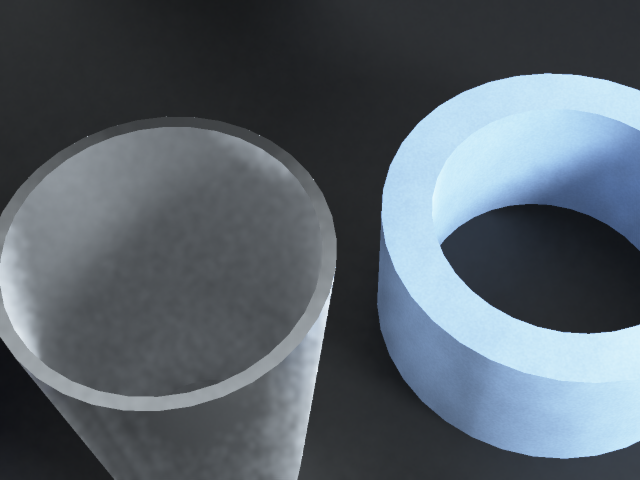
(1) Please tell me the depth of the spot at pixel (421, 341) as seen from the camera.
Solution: 302 millimeters.
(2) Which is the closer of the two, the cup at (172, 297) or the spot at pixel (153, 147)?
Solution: The spot at pixel (153, 147).
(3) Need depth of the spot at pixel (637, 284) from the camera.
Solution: 348 millimeters.
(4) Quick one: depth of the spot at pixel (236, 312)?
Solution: 299 millimeters.
